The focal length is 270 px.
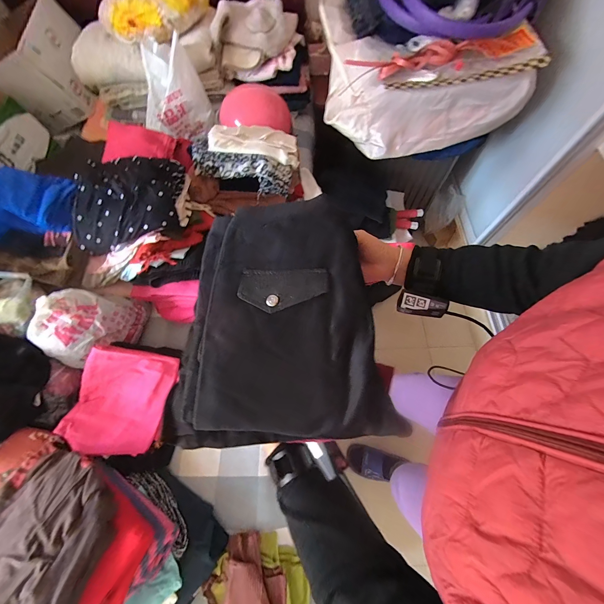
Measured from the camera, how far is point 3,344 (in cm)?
63.5

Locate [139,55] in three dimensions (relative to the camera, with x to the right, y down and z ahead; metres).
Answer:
(-0.566, -0.858, 0.941)

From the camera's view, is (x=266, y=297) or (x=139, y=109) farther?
(x=139, y=109)

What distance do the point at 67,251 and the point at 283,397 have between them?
2.344ft

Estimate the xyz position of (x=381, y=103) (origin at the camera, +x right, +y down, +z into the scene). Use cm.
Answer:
(22.4, -55.7, 76.1)

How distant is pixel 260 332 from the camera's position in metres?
0.322

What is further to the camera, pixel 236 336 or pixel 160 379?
pixel 160 379

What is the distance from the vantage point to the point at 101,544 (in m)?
0.482

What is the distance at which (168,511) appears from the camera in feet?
1.873

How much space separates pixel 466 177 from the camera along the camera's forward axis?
1280mm

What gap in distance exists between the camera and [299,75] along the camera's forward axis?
3.473 feet

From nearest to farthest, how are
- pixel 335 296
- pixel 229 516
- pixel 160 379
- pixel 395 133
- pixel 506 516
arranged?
pixel 506 516 < pixel 335 296 < pixel 229 516 < pixel 160 379 < pixel 395 133

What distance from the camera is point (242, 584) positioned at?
1.709 ft

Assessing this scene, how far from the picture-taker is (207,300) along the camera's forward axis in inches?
13.43

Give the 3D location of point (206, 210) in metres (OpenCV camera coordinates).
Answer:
(-0.284, -0.273, 0.807)

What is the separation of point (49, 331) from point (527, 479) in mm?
846

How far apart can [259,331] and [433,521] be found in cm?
24.0

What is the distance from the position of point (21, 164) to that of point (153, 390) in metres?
0.971

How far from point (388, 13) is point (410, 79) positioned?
0.187 metres

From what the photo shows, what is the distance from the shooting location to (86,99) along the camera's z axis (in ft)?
3.592

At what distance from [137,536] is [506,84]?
1.336 metres

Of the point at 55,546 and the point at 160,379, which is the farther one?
the point at 160,379

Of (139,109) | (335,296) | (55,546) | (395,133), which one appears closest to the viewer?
(335,296)
